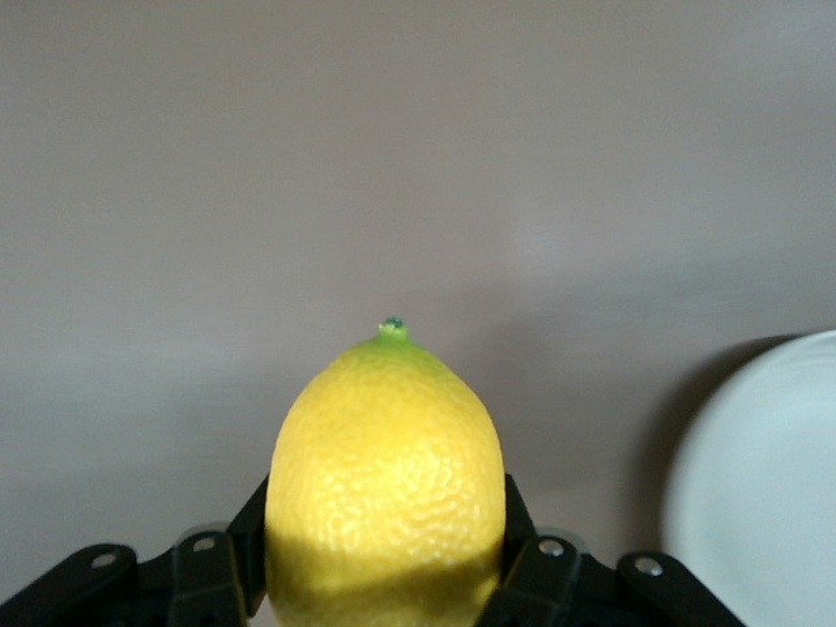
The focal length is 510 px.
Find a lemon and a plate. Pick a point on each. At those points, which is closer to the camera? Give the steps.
Lemon: at (384, 512), depth ≈ 11.6 cm
Plate: at (750, 493), depth ≈ 26.2 cm
Comparison: 11.6 < 26.2
Closer: lemon
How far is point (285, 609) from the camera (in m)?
0.122
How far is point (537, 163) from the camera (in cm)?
27.1
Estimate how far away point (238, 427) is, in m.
0.259
